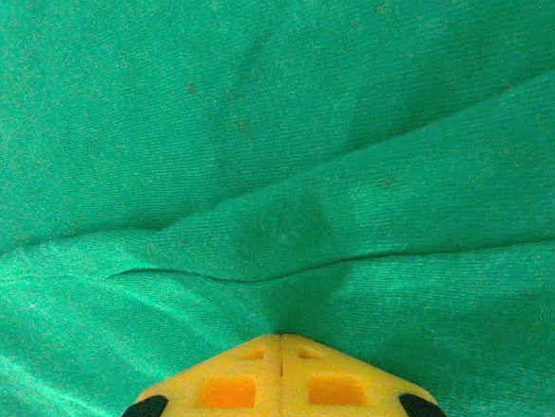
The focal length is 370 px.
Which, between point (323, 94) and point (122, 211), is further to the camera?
point (122, 211)

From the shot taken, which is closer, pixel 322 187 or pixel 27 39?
pixel 322 187

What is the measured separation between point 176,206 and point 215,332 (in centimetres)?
3.4

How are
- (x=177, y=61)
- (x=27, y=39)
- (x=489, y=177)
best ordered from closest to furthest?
(x=489, y=177) → (x=177, y=61) → (x=27, y=39)

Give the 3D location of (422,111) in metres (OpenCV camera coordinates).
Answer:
(0.025, -0.017, 0.064)

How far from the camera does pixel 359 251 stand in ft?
0.242

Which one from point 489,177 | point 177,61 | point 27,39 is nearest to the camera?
point 489,177

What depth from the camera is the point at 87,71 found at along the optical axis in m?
0.103

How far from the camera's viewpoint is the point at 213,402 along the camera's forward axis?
7.0 cm

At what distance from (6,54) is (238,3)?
0.083 m

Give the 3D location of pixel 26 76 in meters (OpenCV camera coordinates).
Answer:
(-0.076, -0.040, 0.112)

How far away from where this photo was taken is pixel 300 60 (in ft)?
0.237

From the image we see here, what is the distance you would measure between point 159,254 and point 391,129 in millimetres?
65

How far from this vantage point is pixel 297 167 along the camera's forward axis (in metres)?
0.078

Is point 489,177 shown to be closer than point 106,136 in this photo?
Yes

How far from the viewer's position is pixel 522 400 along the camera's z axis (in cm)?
6.7

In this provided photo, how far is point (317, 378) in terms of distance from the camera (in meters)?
0.069

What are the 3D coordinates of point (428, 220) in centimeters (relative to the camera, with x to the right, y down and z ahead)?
(2.7, 0.2, 6.7)

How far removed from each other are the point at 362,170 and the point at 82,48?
0.281ft

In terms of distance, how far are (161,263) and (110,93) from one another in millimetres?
48

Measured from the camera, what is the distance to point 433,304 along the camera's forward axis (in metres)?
0.070

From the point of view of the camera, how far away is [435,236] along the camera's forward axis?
0.068m
